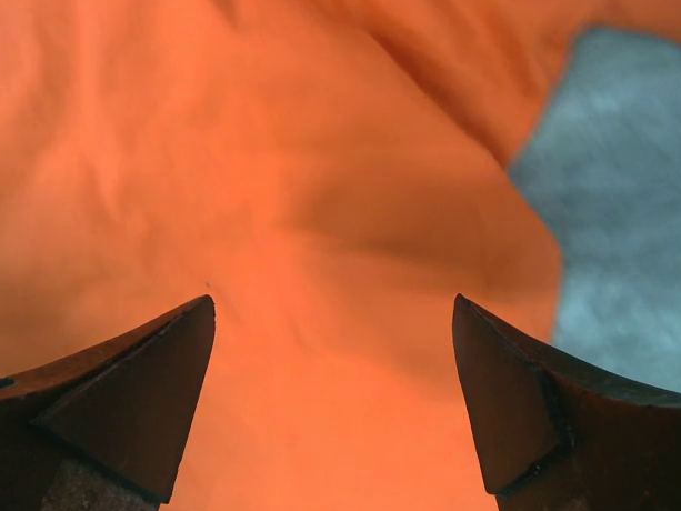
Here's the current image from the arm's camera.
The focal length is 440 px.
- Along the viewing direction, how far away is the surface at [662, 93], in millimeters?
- 143 millimeters
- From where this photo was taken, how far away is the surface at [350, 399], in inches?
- 8.8 inches
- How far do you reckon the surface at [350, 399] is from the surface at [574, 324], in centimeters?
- 11.1 centimeters
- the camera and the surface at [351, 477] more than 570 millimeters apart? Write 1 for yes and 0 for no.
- 0
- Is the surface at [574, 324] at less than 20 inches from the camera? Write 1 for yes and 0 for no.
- 1
